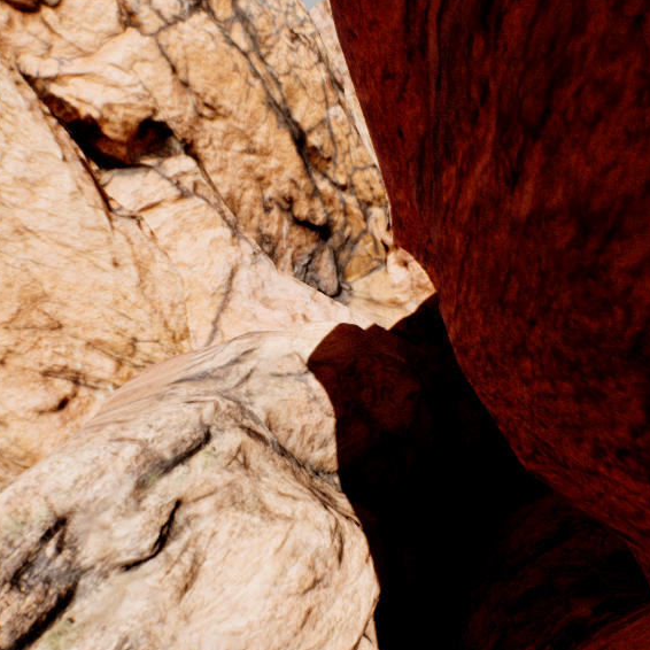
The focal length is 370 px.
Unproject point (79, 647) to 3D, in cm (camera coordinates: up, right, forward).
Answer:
(-435, -332, 484)

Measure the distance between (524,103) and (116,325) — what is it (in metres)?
12.0

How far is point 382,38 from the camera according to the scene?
2865 mm

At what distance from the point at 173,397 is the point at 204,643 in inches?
156

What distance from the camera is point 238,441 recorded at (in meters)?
7.04

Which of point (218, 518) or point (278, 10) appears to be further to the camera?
point (278, 10)

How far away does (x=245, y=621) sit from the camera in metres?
5.58

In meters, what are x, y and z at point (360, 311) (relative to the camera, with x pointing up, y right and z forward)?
(0.82, 2.17, 23.22)

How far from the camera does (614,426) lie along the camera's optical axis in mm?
1887

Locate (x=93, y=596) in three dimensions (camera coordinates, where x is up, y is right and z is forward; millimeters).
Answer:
(-3997, -3410, 5282)

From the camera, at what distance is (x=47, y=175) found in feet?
39.7

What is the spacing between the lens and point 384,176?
17.6 feet

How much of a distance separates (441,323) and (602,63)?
22261 millimetres

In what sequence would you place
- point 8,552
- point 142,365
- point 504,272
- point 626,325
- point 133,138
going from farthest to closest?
point 133,138 → point 142,365 → point 8,552 → point 504,272 → point 626,325

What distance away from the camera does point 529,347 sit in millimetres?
2327

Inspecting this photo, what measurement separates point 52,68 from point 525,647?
2318cm

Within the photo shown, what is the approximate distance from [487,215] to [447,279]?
103 cm

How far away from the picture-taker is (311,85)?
69.7 ft

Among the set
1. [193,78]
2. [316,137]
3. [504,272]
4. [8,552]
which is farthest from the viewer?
[316,137]

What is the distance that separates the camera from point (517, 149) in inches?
74.5

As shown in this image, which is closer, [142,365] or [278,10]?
[142,365]

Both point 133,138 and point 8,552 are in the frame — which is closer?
point 8,552

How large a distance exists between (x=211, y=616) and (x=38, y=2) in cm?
2227
